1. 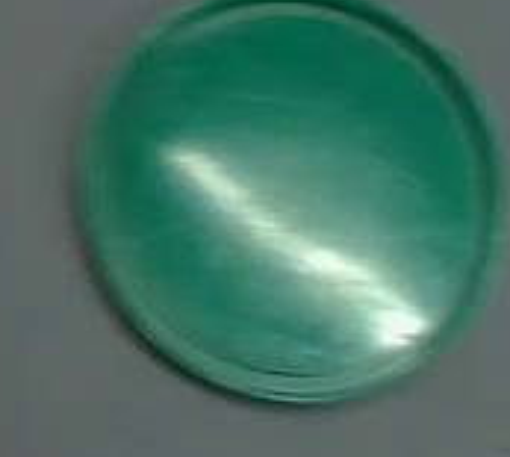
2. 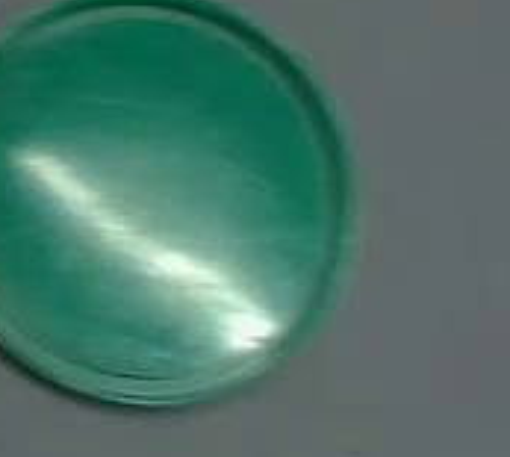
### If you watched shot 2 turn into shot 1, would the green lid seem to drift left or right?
right

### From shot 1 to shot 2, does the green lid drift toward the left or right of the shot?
left

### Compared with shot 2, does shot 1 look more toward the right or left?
left

